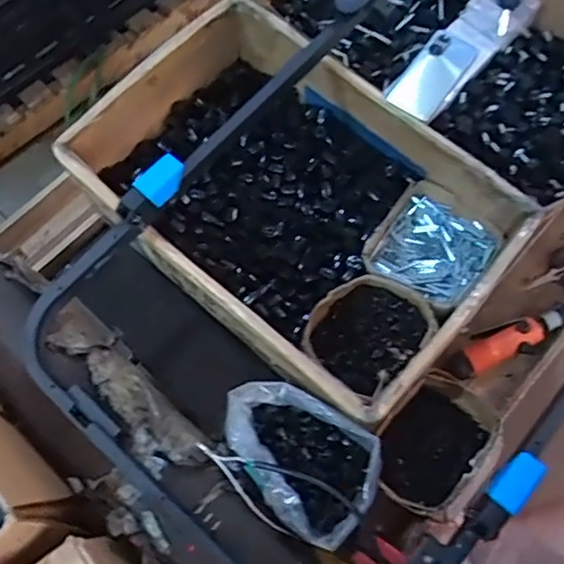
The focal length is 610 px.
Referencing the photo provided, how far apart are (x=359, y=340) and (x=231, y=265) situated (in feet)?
0.666

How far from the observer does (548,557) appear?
0.579 metres

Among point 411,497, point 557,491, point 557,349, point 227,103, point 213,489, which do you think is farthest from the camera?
point 557,491

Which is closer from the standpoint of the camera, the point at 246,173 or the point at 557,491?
the point at 246,173

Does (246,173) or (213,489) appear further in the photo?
(246,173)

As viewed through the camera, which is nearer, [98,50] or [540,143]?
[540,143]

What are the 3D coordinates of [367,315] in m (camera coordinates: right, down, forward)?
(0.116, 0.045, 0.816)

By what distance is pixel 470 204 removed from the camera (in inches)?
32.28

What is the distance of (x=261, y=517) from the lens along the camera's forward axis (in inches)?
25.65

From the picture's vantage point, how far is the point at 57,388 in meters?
0.622

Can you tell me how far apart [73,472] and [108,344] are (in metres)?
0.141

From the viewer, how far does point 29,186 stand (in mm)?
1796

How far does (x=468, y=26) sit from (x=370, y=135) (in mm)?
221

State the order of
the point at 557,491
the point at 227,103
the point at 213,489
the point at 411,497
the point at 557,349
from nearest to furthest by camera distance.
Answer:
the point at 213,489 < the point at 411,497 < the point at 557,349 < the point at 227,103 < the point at 557,491

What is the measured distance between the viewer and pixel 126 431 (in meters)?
0.622

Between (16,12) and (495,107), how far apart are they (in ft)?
4.566

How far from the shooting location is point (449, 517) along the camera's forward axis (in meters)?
0.712

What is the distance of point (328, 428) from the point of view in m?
0.676

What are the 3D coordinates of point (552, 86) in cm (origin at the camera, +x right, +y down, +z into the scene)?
(40.0, -28.9, 88.9)

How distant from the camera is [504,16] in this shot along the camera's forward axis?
880 millimetres

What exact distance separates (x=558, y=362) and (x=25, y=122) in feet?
4.962

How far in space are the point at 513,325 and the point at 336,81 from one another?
42.2cm

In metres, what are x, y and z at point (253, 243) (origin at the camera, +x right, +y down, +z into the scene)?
(-0.040, -0.055, 0.862)
